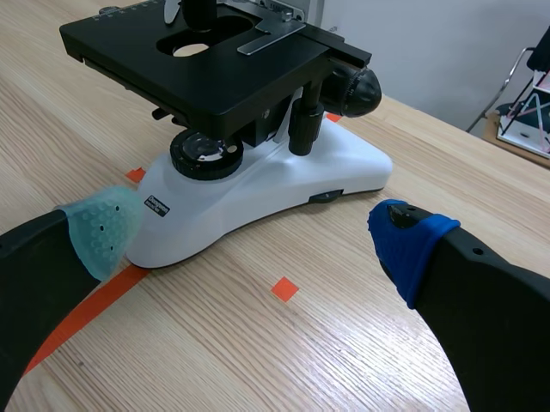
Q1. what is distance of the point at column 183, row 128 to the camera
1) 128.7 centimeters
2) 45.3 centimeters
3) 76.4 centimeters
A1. 2

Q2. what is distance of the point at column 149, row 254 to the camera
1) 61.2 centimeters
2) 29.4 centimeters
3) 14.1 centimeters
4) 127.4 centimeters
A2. 2

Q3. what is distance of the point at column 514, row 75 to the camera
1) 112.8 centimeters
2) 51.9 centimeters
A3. 1

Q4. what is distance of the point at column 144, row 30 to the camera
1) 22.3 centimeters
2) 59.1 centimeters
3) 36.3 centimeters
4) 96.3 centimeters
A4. 1

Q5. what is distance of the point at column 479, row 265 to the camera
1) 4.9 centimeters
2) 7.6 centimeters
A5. 2

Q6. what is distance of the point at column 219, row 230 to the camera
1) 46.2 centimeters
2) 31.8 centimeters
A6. 2

